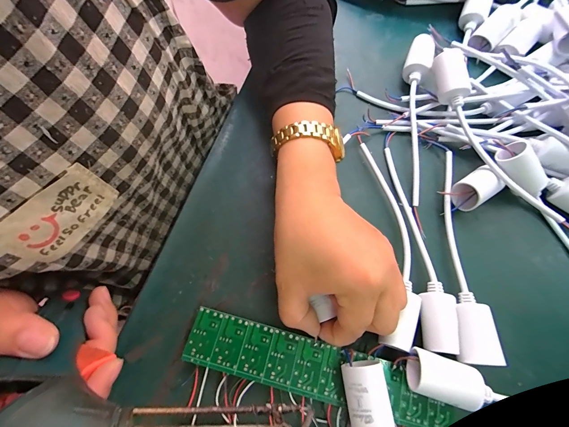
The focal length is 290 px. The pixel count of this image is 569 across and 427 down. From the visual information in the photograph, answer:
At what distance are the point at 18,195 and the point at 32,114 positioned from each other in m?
0.043

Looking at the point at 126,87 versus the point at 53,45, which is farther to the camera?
the point at 126,87

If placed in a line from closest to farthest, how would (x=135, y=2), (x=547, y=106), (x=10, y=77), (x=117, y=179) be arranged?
1. (x=10, y=77)
2. (x=135, y=2)
3. (x=117, y=179)
4. (x=547, y=106)

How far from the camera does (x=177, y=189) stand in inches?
10.91

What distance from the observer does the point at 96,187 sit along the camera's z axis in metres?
0.169

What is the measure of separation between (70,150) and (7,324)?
96 mm

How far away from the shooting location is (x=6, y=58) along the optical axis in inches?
4.75

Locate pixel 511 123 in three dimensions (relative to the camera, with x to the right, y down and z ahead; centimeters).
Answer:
(22.3, -8.8, 28.5)

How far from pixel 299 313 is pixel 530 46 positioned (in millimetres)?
412

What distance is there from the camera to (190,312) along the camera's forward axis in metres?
0.234

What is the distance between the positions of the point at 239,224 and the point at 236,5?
7.80 inches

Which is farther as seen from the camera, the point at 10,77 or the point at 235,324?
the point at 235,324

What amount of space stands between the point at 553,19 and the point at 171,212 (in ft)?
1.419

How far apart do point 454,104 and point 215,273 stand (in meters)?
0.267

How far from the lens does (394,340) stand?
0.206 m

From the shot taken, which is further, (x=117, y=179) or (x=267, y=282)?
(x=267, y=282)

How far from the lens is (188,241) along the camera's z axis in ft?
0.822

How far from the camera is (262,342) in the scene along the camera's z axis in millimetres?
218

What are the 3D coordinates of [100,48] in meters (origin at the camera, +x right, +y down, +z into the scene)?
(-0.088, -0.079, 0.139)

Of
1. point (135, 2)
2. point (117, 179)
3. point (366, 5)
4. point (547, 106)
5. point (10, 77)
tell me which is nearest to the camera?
point (10, 77)

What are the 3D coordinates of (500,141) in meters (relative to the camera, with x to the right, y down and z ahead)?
(0.204, -0.068, 0.274)

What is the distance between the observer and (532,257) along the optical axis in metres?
0.270

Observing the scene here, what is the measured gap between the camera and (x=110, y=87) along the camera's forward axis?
5.79 inches
